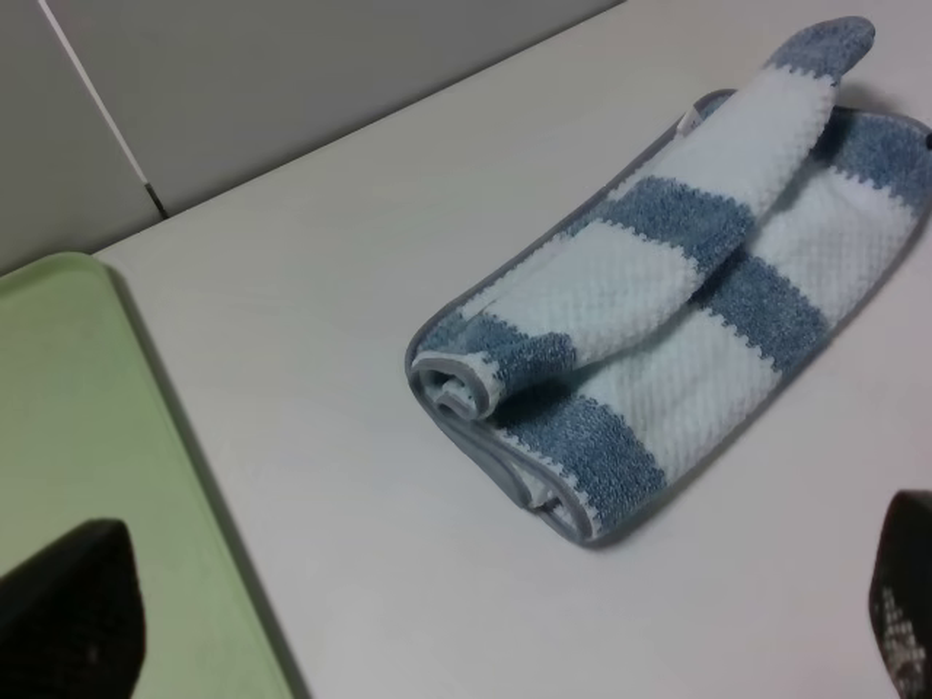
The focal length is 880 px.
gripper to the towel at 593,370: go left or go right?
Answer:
Right.
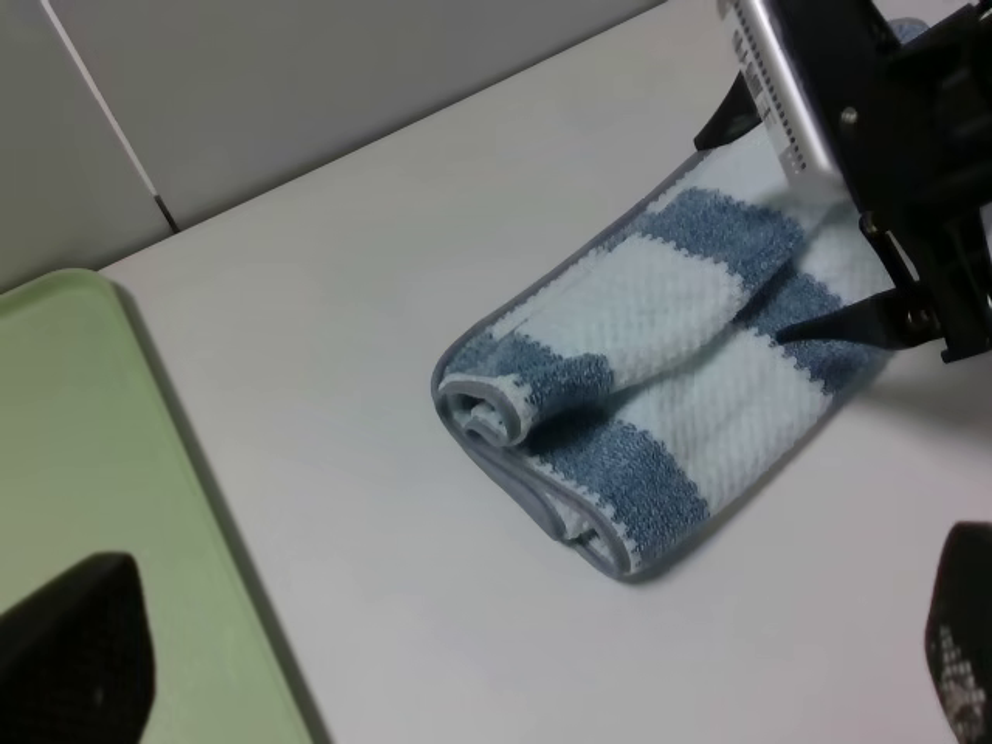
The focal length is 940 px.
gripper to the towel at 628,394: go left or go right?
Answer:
Right.
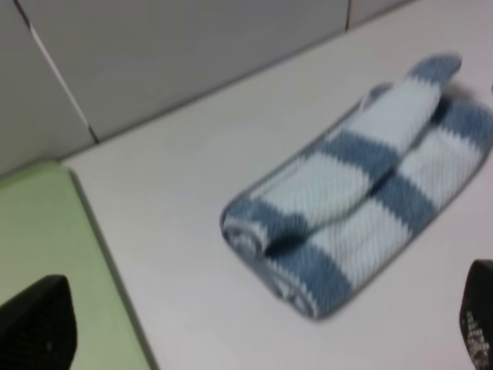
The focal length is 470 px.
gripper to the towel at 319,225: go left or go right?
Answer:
Right.
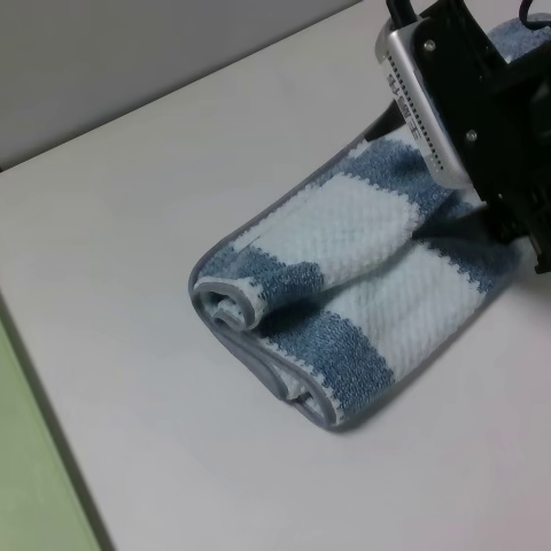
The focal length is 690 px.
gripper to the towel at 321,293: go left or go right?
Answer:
Right.
